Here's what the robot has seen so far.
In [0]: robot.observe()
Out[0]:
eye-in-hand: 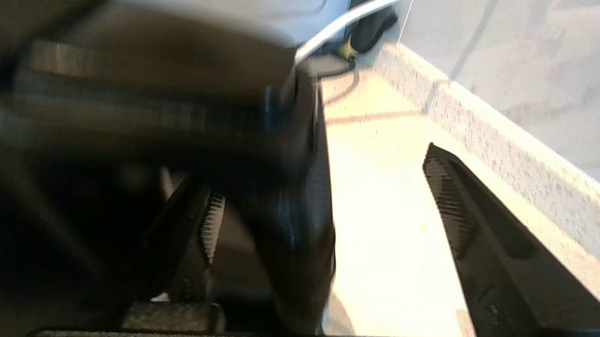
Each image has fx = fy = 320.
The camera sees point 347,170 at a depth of 11.6 inches.
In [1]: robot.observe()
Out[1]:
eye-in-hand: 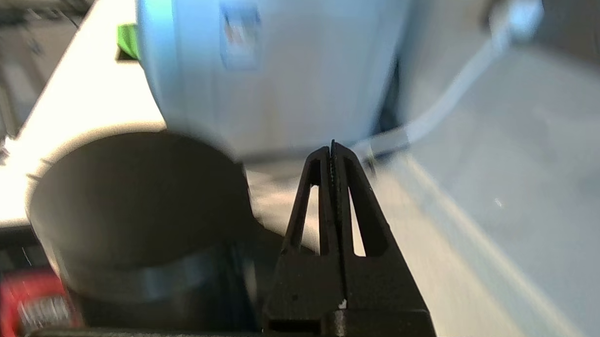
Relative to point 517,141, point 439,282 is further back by 2.1 inches.
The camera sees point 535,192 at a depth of 13.2 inches.
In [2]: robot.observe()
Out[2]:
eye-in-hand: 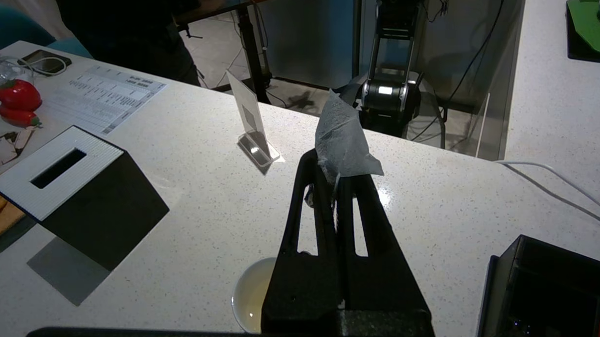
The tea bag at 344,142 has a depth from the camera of 4.8 inches.
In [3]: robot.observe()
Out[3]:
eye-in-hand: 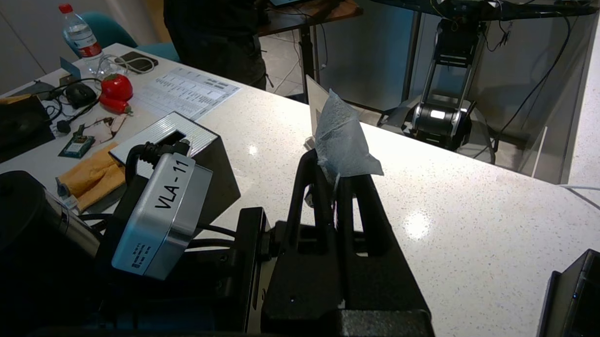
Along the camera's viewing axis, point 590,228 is 19.4 inches out.
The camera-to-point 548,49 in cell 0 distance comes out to 10.2 inches.
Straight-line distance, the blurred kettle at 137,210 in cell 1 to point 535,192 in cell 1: 15.1 inches.
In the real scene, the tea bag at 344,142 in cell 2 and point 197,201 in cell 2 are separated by 20.0 inches, point to point.
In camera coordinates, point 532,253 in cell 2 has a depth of 13.9 inches.
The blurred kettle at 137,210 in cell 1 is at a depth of 6.7 inches.
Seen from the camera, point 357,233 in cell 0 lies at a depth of 9.6 inches.
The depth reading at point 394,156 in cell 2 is 23.3 inches.
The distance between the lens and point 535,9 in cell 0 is 10.2 inches.
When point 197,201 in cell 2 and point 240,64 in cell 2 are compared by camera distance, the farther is point 240,64 in cell 2.
